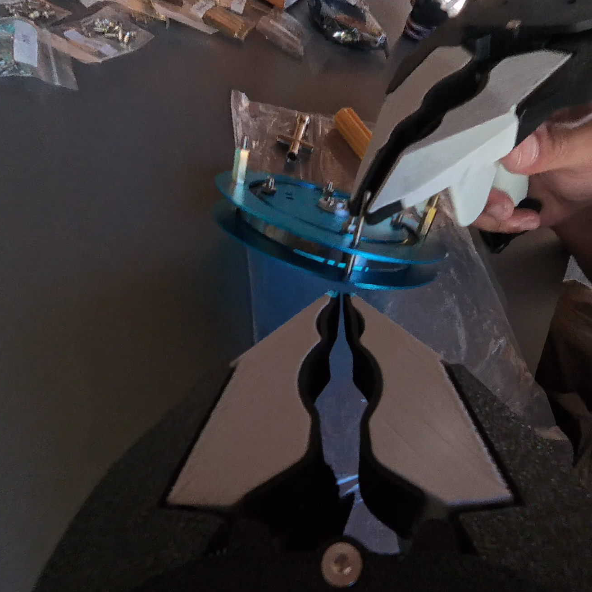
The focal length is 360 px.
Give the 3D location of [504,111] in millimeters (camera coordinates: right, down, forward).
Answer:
(78, -68, 131)

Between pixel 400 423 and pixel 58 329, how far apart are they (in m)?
0.154

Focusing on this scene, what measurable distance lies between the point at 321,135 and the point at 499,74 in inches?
6.50

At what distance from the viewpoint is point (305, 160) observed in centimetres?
27.4

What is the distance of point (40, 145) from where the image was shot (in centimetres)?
22.1

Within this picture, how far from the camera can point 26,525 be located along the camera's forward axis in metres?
0.129

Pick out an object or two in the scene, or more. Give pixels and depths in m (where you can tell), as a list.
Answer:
- clear plastic bag (453, 318)
- thin metal standoff (355, 239): 0.144 m
- metal cross wrench (298, 138): 0.274 m

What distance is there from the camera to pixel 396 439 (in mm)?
70

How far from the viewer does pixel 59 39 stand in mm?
262

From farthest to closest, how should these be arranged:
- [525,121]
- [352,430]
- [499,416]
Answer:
[352,430] → [525,121] → [499,416]

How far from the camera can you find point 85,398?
0.508ft

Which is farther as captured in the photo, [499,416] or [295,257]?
[295,257]

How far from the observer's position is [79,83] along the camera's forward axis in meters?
0.255

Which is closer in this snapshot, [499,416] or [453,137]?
[499,416]

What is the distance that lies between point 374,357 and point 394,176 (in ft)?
0.249

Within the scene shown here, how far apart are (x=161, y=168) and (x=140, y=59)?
0.105m

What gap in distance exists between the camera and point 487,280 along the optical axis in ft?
0.838

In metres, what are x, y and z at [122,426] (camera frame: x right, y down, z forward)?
(-0.067, 0.053, 0.152)
